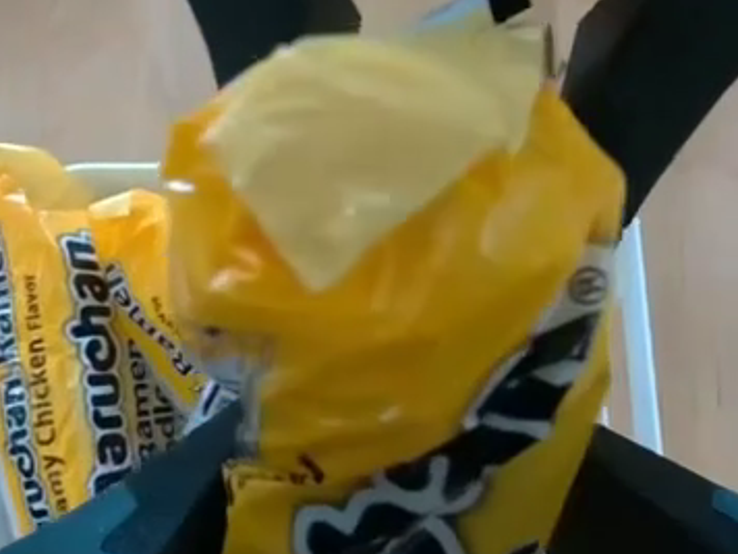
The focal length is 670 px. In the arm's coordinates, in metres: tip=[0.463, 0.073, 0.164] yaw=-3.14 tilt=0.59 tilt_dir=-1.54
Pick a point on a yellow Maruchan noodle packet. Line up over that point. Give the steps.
Yellow Maruchan noodle packet: pixel (394, 185)
Spot straight below the gripper: (391, 422)
Offset right in the image: about -0.003 m
Offset up in the image: about 0.016 m
Image right, in the arm's axes = (cos(yaw), sin(yaw)) = (cos(-3.14), sin(-3.14)) = (-1.000, -0.002)
Image up, in the arm's axes = (-sin(yaw), cos(yaw)) = (0.002, -1.000)
Move = offset right * image right + offset up * image up = -0.003 * (-1.000, -0.002) + 0.016 * (0.002, -1.000) = (0.003, -0.016) m
Goal = tip + move = (0.463, 0.073) + (0.003, -0.016) = (0.466, 0.057) m
Length of the move = sqrt(0.003^2 + (-0.016)^2) = 0.016 m
Lined up before the move (within 0.02 m)? 0.016 < 0.02, so yes
